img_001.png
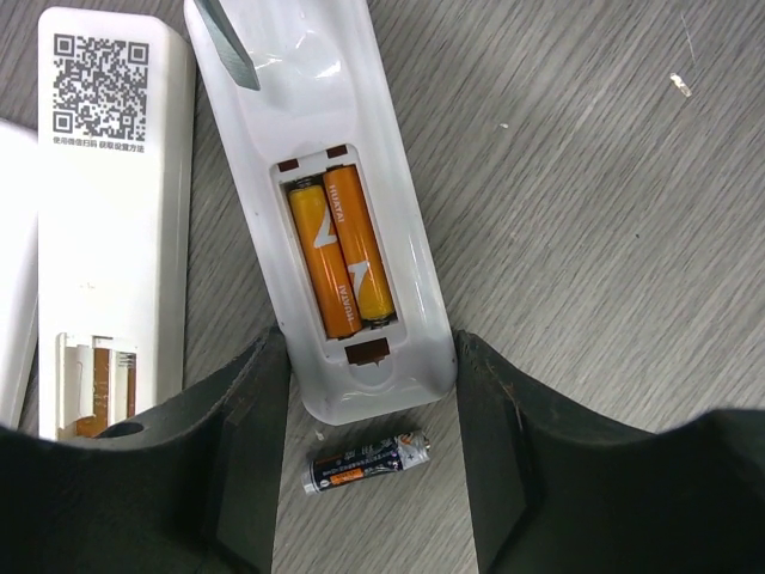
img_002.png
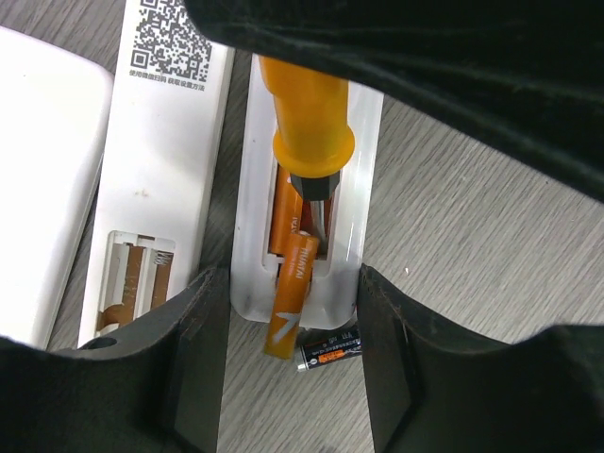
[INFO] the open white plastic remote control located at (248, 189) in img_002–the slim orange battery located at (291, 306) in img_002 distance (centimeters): 4
